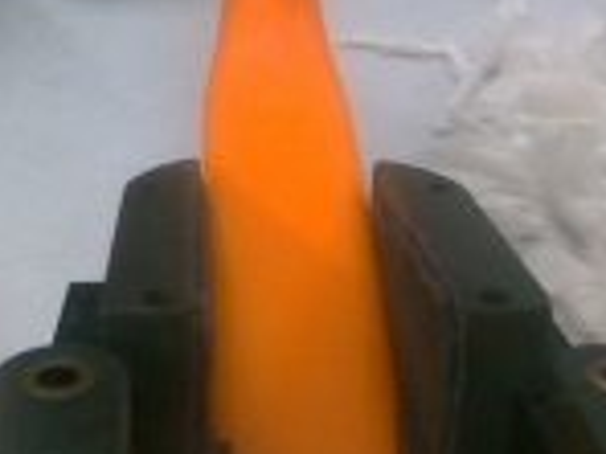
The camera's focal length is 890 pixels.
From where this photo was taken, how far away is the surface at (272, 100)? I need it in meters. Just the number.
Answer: 0.097
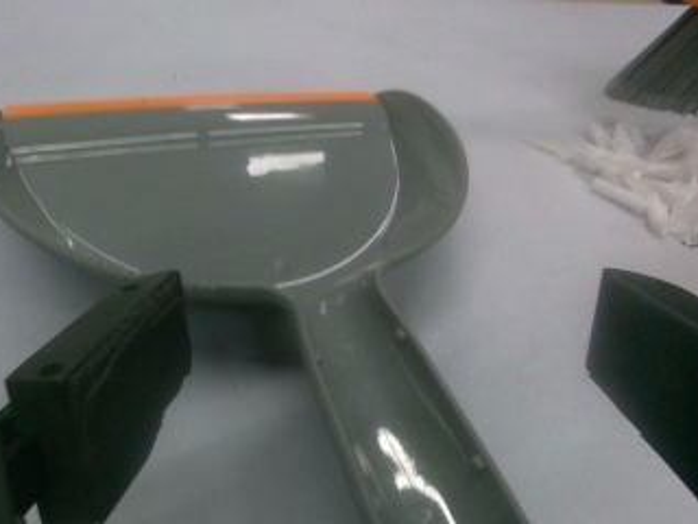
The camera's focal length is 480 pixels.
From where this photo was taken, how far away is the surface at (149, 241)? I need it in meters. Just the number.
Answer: 0.170
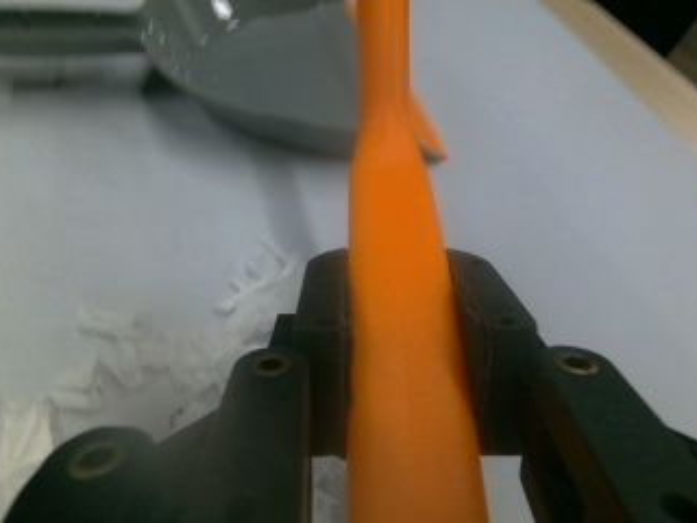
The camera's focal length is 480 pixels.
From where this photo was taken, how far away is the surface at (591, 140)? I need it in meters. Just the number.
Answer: 0.281
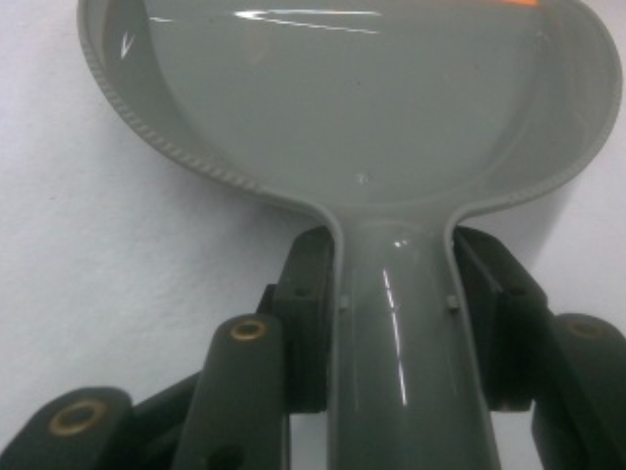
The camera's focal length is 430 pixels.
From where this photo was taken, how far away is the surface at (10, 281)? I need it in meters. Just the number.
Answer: 0.140
